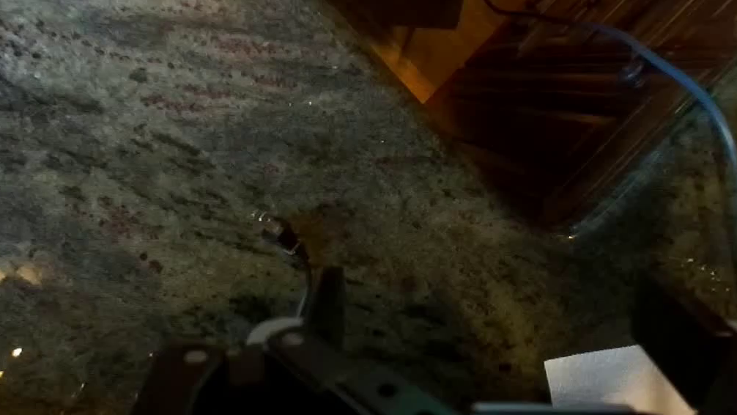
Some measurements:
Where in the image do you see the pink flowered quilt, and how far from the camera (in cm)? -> not in this picture
Find the countertop. Give the pixel, then the depth in cm. -> (133, 146), 38.2 cm
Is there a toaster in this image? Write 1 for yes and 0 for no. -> 0
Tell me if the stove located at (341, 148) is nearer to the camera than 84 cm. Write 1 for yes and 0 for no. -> no stove in this image
